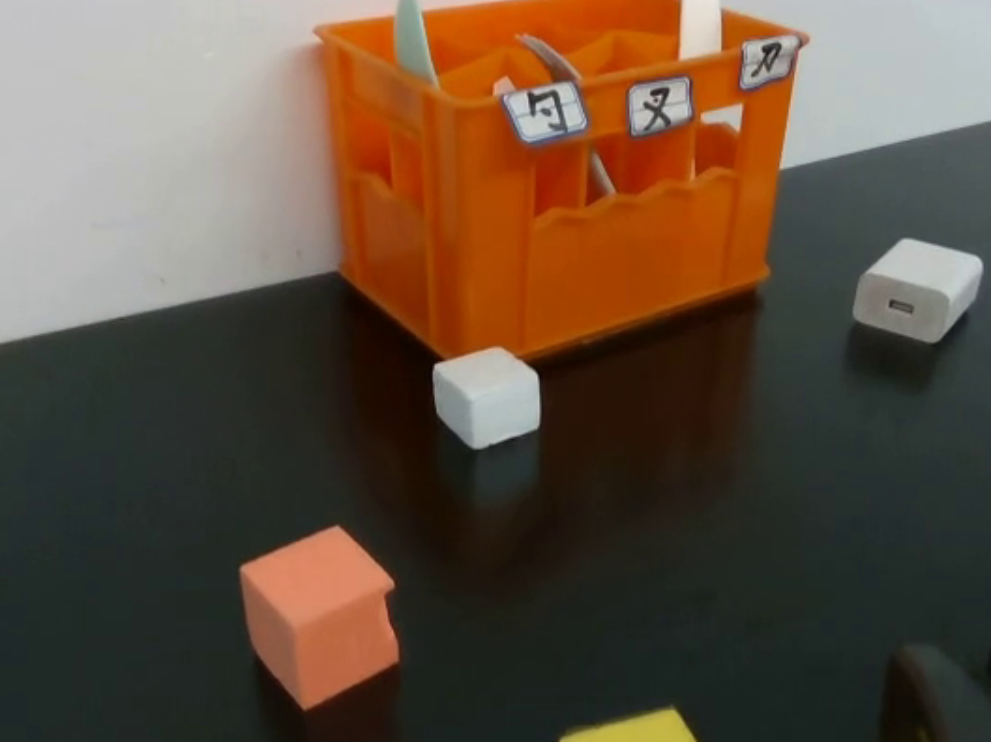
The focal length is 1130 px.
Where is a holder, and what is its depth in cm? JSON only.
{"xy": [611, 257], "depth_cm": 55.6}
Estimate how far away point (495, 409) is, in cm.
49.3
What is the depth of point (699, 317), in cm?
59.7
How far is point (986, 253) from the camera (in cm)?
65.7
